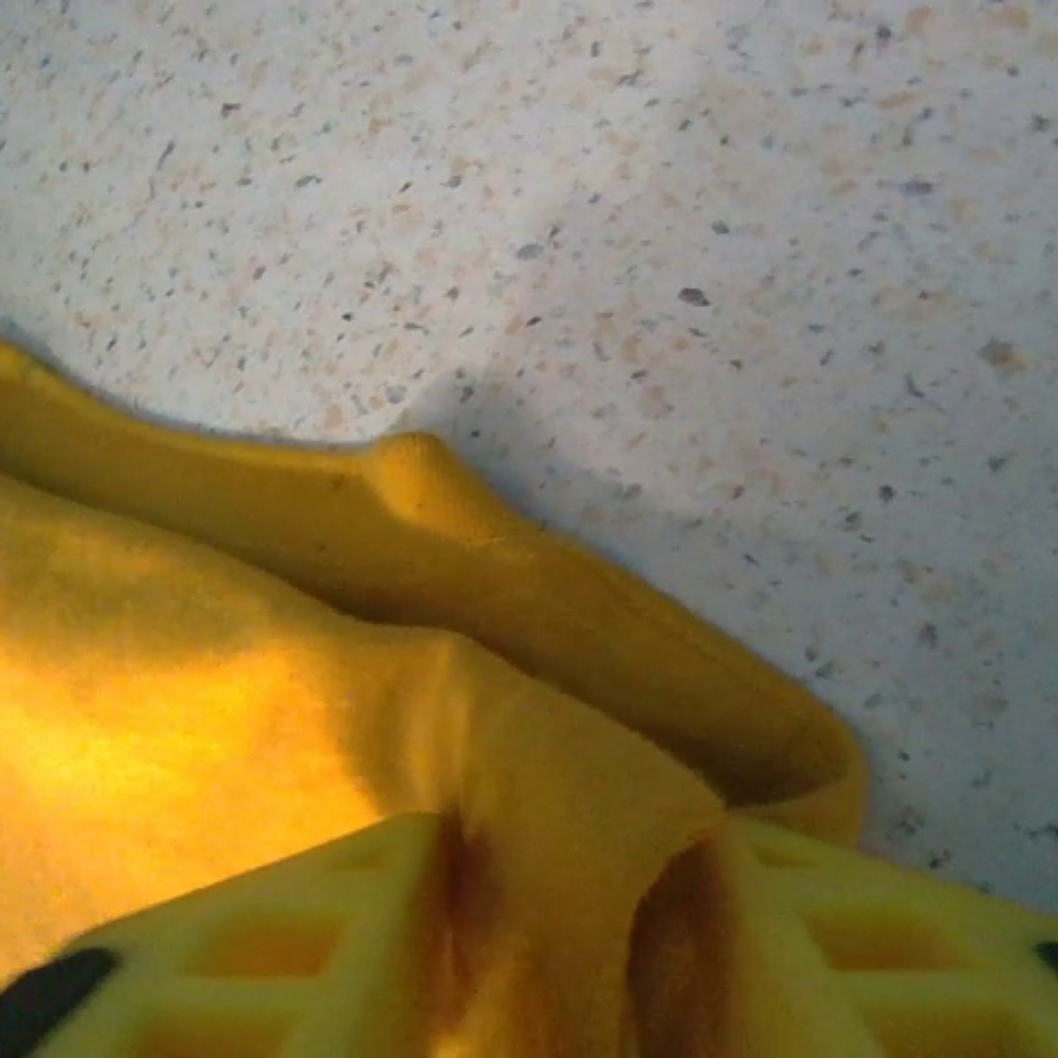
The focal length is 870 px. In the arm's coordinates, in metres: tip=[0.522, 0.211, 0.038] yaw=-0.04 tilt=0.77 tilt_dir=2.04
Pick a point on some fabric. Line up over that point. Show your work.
Fabric: pixel (159, 660)
Going straight down, the gripper lands at: (569, 858)
Offset right in the image: about -0.062 m
Offset up in the image: about 0.024 m
Image right, in the arm's axes = (cos(yaw), sin(yaw)) = (cos(-0.04), sin(-0.04)) = (0.999, -0.040)
Image up, in the arm's axes = (-sin(yaw), cos(yaw)) = (0.040, 0.999)
Move = offset right * image right + offset up * image up = -0.062 * (0.999, -0.040) + 0.024 * (0.040, 0.999) = (-0.061, 0.026) m
Target = tip + move = (0.522, 0.211) + (-0.061, 0.026) = (0.461, 0.237) m
Length of the move = sqrt((-0.061)^2 + 0.026^2) = 0.066 m
Lined up before moving (within 0.02 m)? 0.066 >= 0.02, so no
